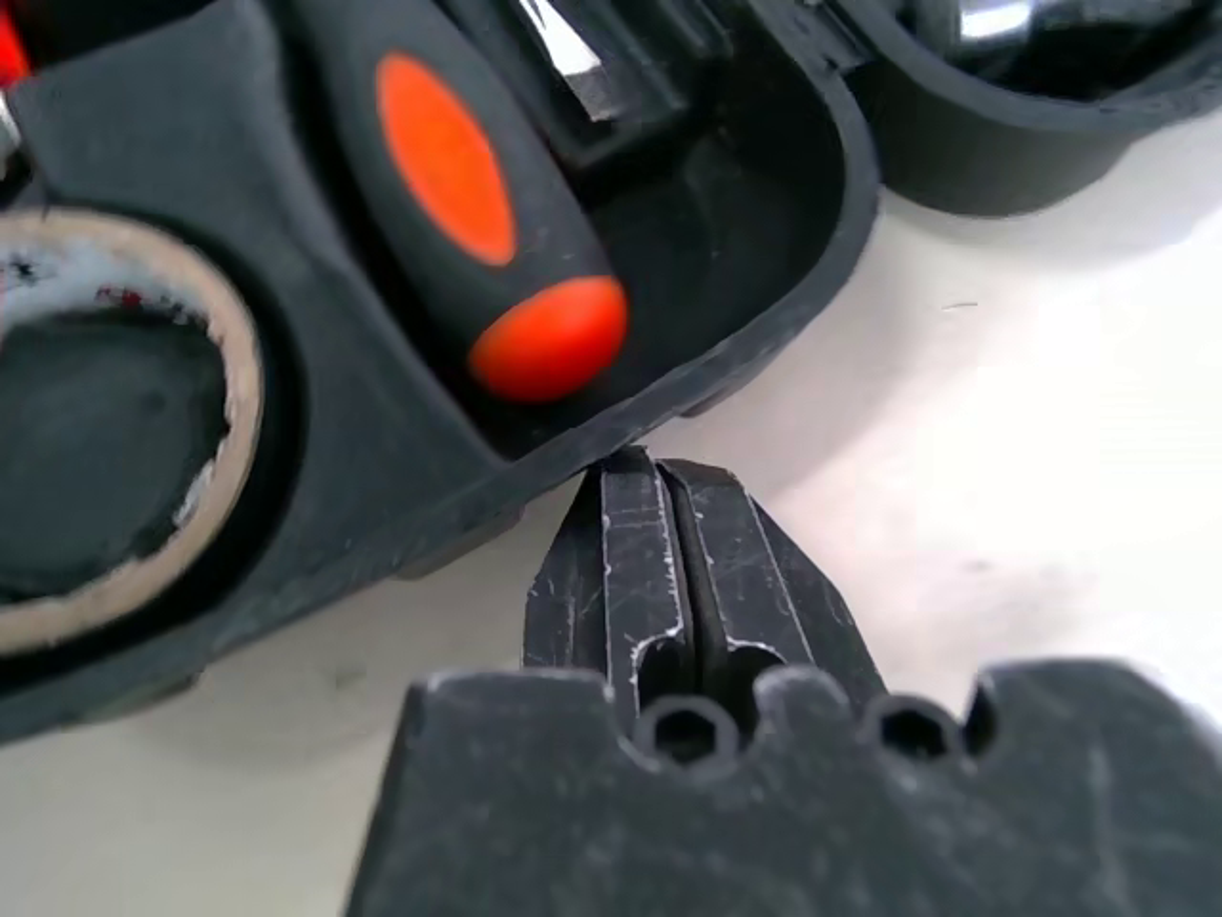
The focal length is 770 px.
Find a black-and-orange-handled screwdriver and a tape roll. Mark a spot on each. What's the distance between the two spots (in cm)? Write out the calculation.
Black-and-orange-handled screwdriver: at (482, 218), depth ≈ 9.9 cm
Tape roll: at (128, 342), depth ≈ 10.1 cm
Gap across the image ≈ 5.0 cm
Depth gap = 10.1 - 9.9 = 0.2 cm
Distance = √(gap across the image² + depth gap²) = √(5.0² + 0.2²) = 5.0 cm
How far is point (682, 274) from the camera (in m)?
0.125
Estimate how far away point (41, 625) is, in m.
0.082
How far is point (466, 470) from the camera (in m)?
0.091
